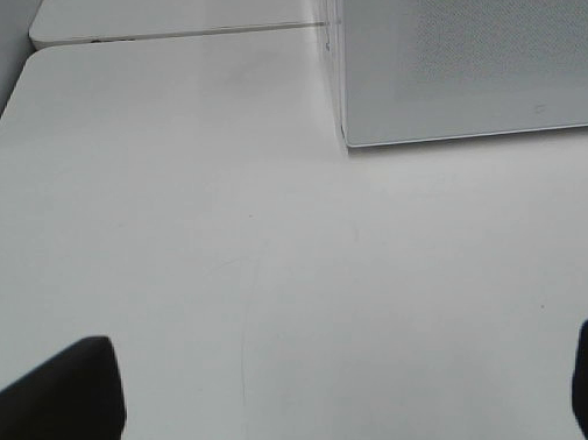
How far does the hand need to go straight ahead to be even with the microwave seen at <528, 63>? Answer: 414 mm
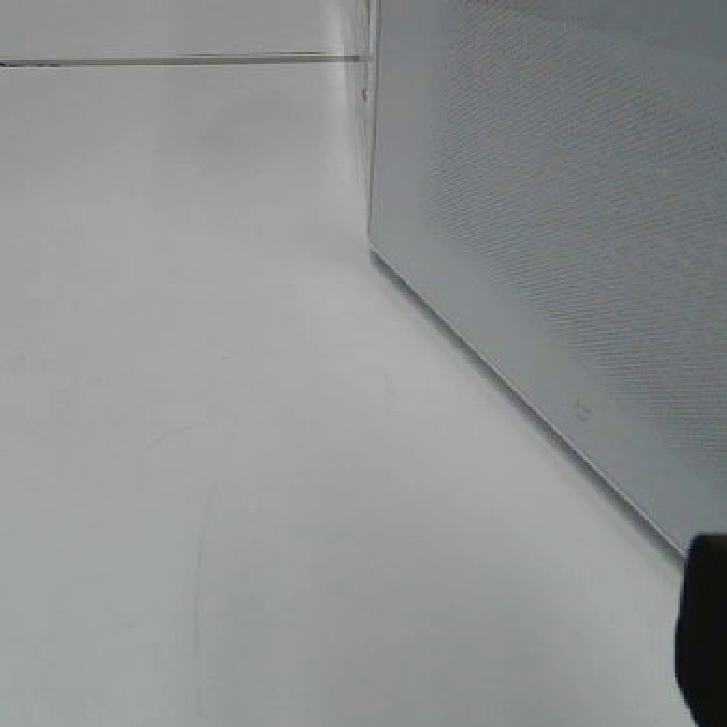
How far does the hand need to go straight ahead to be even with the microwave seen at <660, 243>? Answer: 243 mm
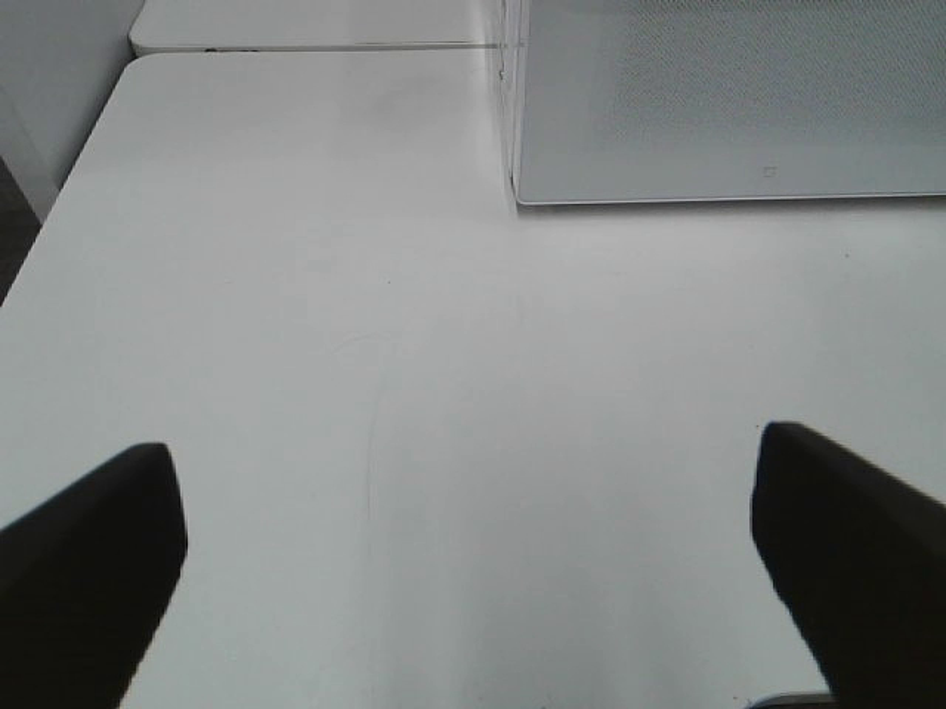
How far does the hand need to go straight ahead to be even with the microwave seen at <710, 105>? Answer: 397 mm
